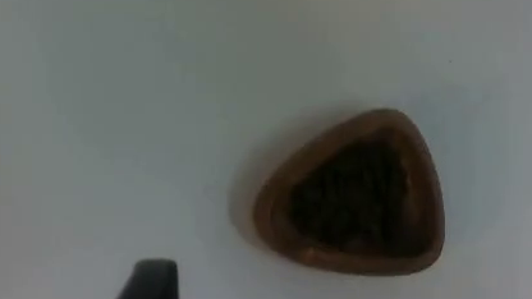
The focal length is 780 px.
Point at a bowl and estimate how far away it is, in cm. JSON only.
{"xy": [418, 237], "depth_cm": 36.3}
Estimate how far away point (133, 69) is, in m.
0.343
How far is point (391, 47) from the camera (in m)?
0.399
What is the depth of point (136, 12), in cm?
34.9
